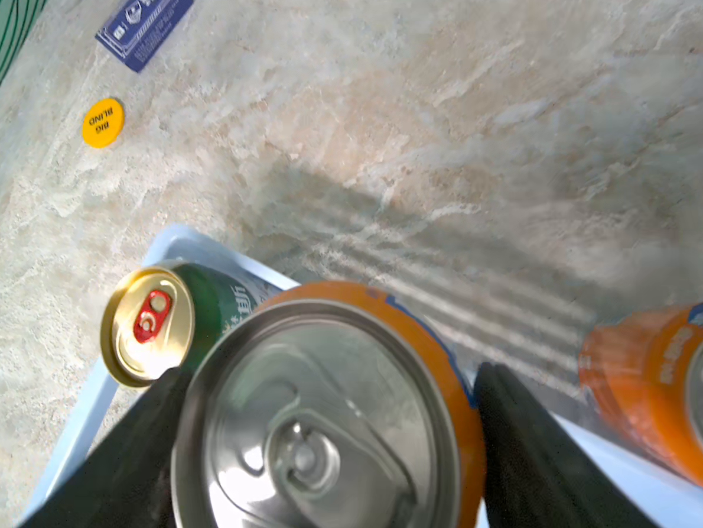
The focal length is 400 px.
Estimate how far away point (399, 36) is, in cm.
33.6
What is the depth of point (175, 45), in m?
0.41
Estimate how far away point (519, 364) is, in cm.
24.1
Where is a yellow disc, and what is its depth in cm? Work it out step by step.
Location: (101, 127)
Edges: (88, 144), (117, 101)
Size in the image = sqrt((117 - 88)^2 + (144 - 101)^2) = 52 px
Physical size: about 5.0 cm
Depth = focal length * physical size / size in the image = 400 * 5.0 / 52 = 38.5 cm
